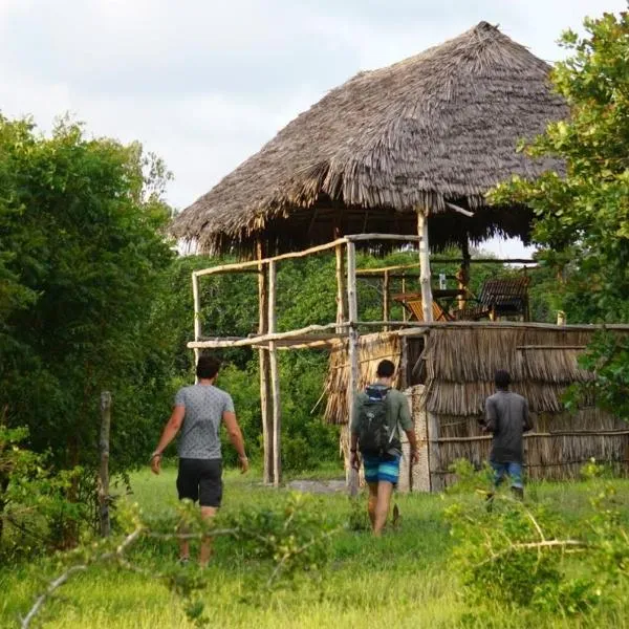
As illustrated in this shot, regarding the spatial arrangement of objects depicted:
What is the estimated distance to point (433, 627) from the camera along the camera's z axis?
1124 centimetres

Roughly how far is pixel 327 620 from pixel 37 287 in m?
5.11

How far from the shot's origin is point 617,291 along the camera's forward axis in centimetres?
1642

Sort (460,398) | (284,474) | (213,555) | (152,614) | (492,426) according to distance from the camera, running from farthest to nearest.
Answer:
1. (284,474)
2. (460,398)
3. (492,426)
4. (213,555)
5. (152,614)

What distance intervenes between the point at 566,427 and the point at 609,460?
789mm

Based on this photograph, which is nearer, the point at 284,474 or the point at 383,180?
the point at 383,180

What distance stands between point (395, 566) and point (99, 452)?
7.79ft

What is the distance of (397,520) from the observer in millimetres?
18552

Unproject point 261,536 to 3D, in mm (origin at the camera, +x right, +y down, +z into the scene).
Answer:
(-189, 791, 7951)

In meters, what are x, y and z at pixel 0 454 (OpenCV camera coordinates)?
(-1.90, 0.85, 13.51)

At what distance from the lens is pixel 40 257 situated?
1560cm

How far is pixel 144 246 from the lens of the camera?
17163 mm

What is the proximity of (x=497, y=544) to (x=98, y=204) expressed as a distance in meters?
5.98

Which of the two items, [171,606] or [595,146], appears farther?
[595,146]

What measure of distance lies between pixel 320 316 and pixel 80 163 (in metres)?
27.0

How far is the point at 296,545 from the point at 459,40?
2351 centimetres

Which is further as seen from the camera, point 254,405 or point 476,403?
point 254,405

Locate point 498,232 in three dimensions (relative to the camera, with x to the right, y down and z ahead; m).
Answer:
(2.63, -1.17, 31.80)

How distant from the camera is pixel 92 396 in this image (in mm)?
16424

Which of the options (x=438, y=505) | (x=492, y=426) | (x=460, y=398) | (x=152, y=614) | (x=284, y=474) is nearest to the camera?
(x=152, y=614)

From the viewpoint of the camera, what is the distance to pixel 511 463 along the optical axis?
19.1 metres

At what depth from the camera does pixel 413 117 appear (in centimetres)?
2742

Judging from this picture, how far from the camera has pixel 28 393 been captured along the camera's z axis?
15.5m
